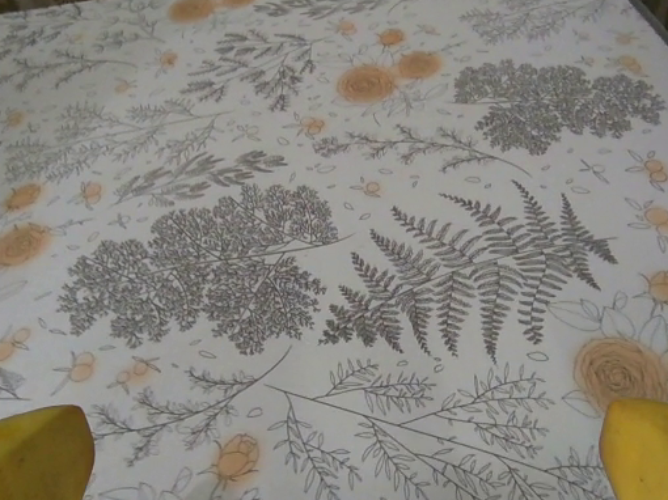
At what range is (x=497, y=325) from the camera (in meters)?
0.249

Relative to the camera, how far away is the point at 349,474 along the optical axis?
0.717 ft

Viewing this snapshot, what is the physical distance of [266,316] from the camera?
26.3cm

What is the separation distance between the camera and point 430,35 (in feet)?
1.240

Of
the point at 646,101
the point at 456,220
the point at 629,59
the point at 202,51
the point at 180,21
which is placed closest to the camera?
the point at 456,220

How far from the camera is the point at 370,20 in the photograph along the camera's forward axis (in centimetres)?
39.5

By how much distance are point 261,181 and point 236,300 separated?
3.20 inches

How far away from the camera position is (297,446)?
0.226 m

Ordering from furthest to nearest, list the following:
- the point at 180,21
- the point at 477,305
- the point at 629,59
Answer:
the point at 180,21, the point at 629,59, the point at 477,305

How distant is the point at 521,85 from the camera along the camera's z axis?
0.340 metres

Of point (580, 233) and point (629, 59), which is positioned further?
point (629, 59)

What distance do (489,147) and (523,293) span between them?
102 mm

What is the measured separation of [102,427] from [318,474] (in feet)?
0.340

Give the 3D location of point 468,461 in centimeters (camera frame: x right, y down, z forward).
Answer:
(5.7, 8.9, 21.7)

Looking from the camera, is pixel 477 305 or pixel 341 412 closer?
pixel 341 412

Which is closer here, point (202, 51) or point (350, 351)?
point (350, 351)

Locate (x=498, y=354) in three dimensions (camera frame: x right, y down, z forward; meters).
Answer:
(0.077, 0.049, 0.241)

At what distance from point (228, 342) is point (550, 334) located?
0.515ft

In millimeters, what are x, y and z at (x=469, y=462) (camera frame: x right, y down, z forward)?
(57, 90, 217)

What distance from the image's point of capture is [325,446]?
0.225m

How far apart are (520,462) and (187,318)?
0.560 ft

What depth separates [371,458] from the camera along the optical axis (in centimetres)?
22.1

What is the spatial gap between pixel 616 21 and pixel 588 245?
0.209m
